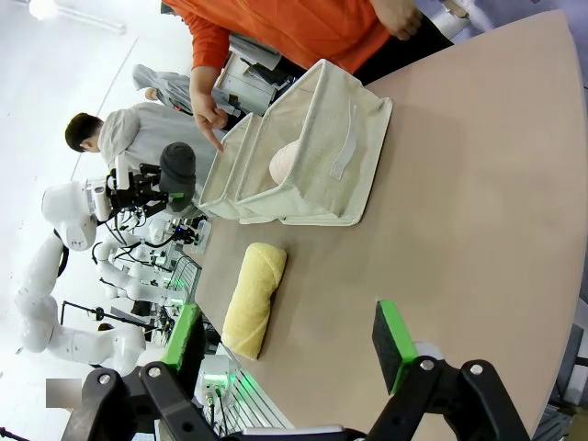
Query: Quick sanity check: the yellow towel seen at 253,298 more than 400 mm out from the camera?
a. Yes b. No
Result: a. Yes
Query: When you look at this picture and think about how far things are from the camera, which would you say is nearer, the spot at pixel 50,63 or the spot at pixel 292,271?
a. the spot at pixel 292,271 b. the spot at pixel 50,63
Result: a. the spot at pixel 292,271
Query: From where this photo was taken, how far away is the spot at pixel 115,109?
a. 2032 mm b. 924 mm c. 4469 mm
Result: c. 4469 mm
Query: How far from the spot at pixel 328,207 is the yellow towel seen at 253,298?
a. 124 mm b. 245 mm
Result: b. 245 mm
Query: nearer the camera? the spot at pixel 328,207 or the spot at pixel 89,202
a. the spot at pixel 89,202 b. the spot at pixel 328,207
Result: b. the spot at pixel 328,207
Query: Looking at this photo, what's the depth of the spot at pixel 23,119?
a. 7054 mm b. 3638 mm
Result: b. 3638 mm
Query: What's the distance to the spot at pixel 119,118 from the camera position?
a. 4775 mm b. 9197 mm c. 2479 mm d. 1287 mm
Result: d. 1287 mm
Query: How far do you reckon the spot at pixel 115,109 is from the spot at pixel 89,202?
a. 8414 mm b. 4820 mm
Result: b. 4820 mm
